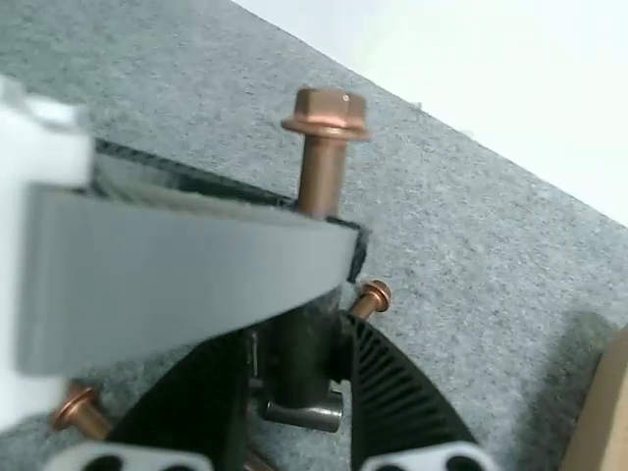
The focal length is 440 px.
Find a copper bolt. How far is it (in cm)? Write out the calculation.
Pixel: (374, 299)
Edges: (360, 294), (386, 307)
Span in pixels = √((386 − 360)² + (307 − 294)²) = 29 px
Physical span ≈ 1.7 cm
Depth = focal length × physical span / span in pixels = 440 × 1.7 / 29 = 25.8 cm
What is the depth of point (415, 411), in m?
0.087
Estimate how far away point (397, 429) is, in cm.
8.2
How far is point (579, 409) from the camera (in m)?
0.247
